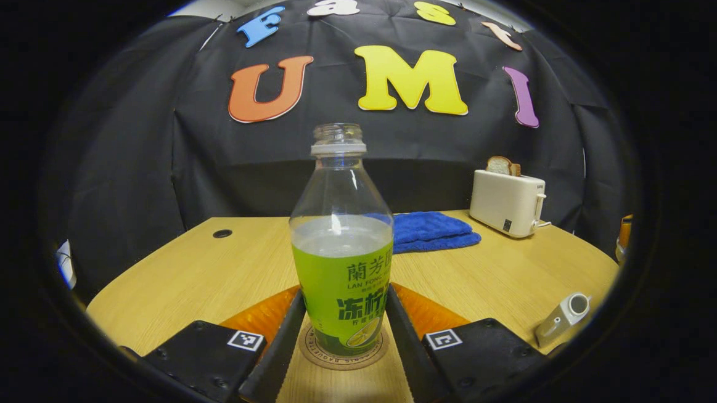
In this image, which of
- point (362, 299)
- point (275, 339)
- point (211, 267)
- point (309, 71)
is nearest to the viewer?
point (275, 339)

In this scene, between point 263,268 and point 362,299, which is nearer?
point 362,299

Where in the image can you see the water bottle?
[343,241]

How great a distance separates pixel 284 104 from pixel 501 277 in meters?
0.661

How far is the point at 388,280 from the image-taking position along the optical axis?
0.357 feet

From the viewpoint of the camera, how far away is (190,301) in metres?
0.155

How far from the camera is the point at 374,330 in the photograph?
11.1cm

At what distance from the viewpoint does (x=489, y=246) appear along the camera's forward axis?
330mm

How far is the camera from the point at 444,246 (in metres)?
0.328

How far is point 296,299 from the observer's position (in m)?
0.110

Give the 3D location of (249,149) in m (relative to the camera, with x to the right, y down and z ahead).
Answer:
(-0.307, -0.173, 0.482)

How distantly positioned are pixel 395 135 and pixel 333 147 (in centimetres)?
44.4

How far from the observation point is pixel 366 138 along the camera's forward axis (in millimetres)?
489

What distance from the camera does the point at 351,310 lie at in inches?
3.73

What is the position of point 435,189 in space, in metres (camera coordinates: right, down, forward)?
(0.221, -0.040, 0.533)

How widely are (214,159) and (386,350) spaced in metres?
0.657

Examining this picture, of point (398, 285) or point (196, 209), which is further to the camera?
point (196, 209)

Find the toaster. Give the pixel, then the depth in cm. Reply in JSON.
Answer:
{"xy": [508, 202], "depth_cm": 35.3}

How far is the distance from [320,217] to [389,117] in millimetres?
480

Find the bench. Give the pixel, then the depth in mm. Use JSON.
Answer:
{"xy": [208, 278], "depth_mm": 216}
